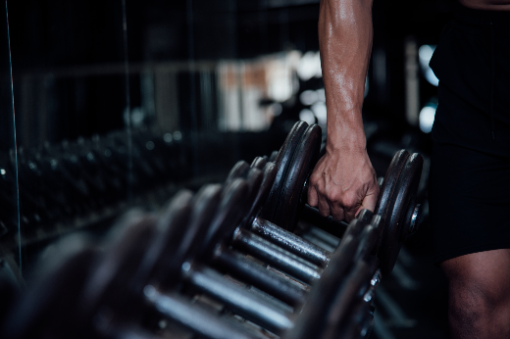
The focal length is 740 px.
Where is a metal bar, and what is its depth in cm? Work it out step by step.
Location: (239, 299)
Opposite edges: (186, 270), (290, 327)
Apparent size = √((290 - 186)² + (327 - 270)²) = 119 px
True size ≈ 13.1 cm
Depth = focal length × true size / apparent size = 740 × 13.1 / 119 = 81.5 cm
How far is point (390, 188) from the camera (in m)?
1.065
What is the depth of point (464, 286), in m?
1.129
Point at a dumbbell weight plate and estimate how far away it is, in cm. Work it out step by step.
Location: (399, 212)
Opposite edges: (382, 273), (416, 153)
Apparent size = √((416 - 382)² + (273 - 153)²) = 125 px
True size ≈ 17.9 cm
Depth = focal length × true size / apparent size = 740 × 17.9 / 125 = 106.0 cm
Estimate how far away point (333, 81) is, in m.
1.155
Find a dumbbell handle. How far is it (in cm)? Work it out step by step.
Location: (290, 242)
Opposite edges: (252, 222), (329, 261)
Apparent size = √((329 - 252)² + (261 - 222)²) = 86 px
True size ≈ 11.5 cm
Depth = focal length × true size / apparent size = 740 × 11.5 / 86 = 99.0 cm
